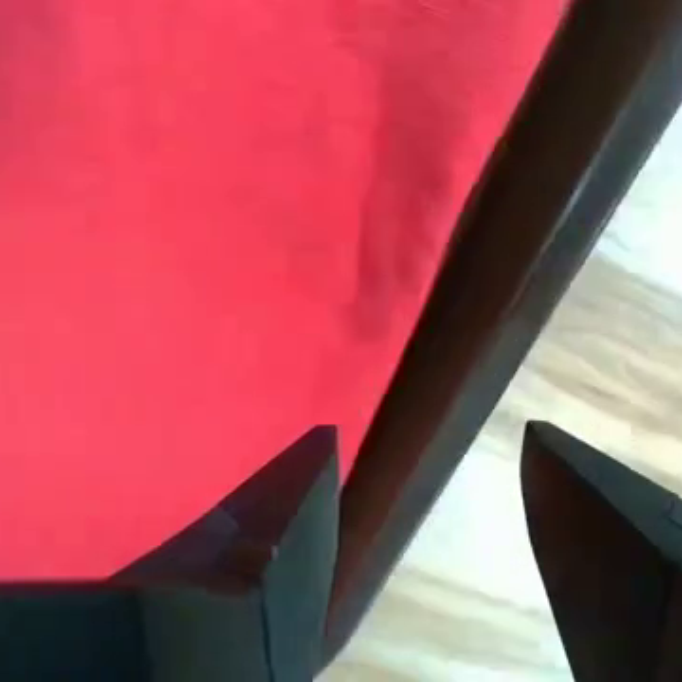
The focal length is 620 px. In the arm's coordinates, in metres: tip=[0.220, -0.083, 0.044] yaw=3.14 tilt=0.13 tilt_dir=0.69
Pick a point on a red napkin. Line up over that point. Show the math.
Red napkin: pixel (188, 247)
Spot straight below the gripper: (431, 333)
Offset right in the picture ≈ -0.057 m
Offset up in the picture ≈ 0.022 m
Picture right, in the arm's axes = (cos(yaw), sin(yaw)) = (cos(3.14), sin(3.14)) = (-1.000, 0.002)
Picture up, in the arm's axes = (-sin(yaw), cos(yaw)) = (-0.002, -1.000)
Move = offset right × picture right + offset up × picture up = -0.057 × (-1.000, 0.002) + 0.022 × (-0.002, -1.000) = (0.057, -0.022) m
Target = tip + move = (0.220, -0.083) + (0.057, -0.022) = (0.277, -0.105) m
Length of the move = √(0.057² + (-0.022)²) = 0.061 m
Lined up to begin with (within 0.02 m)? 0.061 ≥ 0.02, so no
